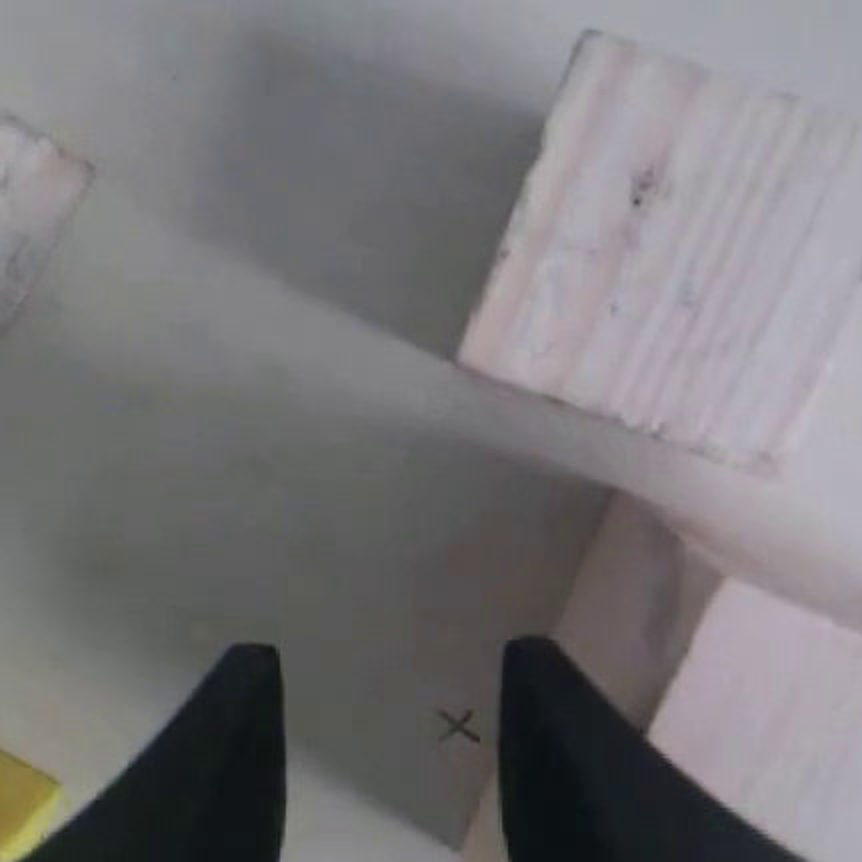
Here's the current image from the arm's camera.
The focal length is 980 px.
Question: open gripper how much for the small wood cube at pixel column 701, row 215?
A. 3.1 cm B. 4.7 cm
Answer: B

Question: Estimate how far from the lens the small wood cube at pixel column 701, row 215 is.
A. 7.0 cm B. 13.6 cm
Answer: B

